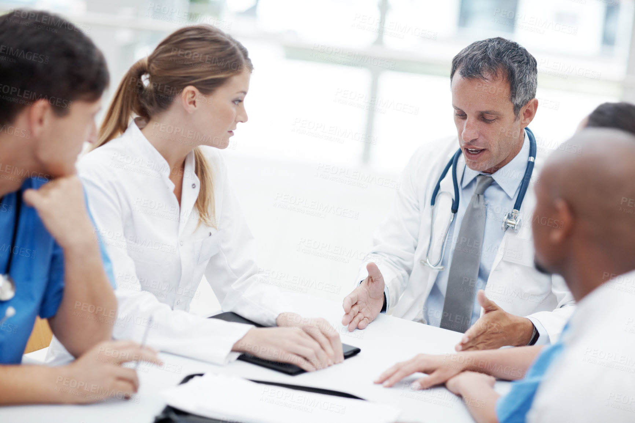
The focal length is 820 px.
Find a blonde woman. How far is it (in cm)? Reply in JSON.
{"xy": [187, 211], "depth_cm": 148.9}
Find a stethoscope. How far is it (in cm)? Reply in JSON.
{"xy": [509, 218], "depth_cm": 162.3}
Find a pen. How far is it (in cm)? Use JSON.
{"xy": [145, 339], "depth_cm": 114.7}
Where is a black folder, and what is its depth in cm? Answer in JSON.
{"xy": [272, 363], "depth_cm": 125.0}
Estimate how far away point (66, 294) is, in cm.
115.5
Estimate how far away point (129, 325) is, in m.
1.265
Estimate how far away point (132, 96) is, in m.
1.535
